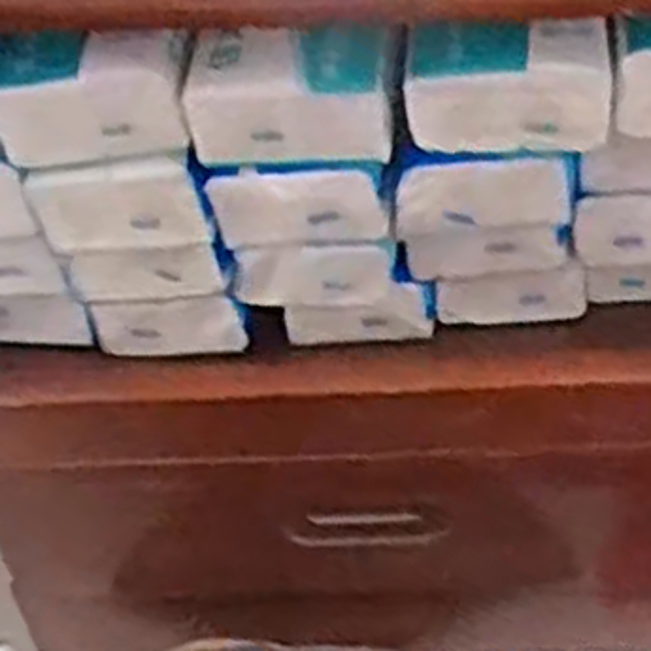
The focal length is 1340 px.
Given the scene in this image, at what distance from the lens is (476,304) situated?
77.4cm

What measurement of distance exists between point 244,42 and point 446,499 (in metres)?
0.390

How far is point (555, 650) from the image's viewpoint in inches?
38.22

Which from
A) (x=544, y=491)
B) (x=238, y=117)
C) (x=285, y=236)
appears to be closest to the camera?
(x=238, y=117)

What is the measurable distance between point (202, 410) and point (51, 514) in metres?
0.163

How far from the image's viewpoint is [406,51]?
59.8cm

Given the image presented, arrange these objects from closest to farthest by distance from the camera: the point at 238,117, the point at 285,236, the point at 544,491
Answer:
the point at 238,117
the point at 285,236
the point at 544,491

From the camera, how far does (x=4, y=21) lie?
57.9 cm

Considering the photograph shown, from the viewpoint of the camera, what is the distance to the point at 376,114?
2.019 ft

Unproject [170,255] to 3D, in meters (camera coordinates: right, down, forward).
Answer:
(-0.080, -0.036, 0.706)

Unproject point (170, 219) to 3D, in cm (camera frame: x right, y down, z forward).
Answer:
(-7.7, -5.2, 67.7)

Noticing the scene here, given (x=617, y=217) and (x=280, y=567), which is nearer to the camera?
(x=617, y=217)

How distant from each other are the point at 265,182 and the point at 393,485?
290 mm

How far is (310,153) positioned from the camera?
2.084 ft

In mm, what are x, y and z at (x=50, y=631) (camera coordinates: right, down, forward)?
(-201, 223, 967)

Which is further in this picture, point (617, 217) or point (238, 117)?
point (617, 217)

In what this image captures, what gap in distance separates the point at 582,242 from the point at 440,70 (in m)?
0.162

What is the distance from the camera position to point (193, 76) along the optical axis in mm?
617

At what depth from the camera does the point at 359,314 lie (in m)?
0.755

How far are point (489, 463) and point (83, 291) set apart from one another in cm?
30.3

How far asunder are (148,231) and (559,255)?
0.715ft

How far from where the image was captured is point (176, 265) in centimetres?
71.1

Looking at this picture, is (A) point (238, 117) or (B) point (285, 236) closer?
(A) point (238, 117)
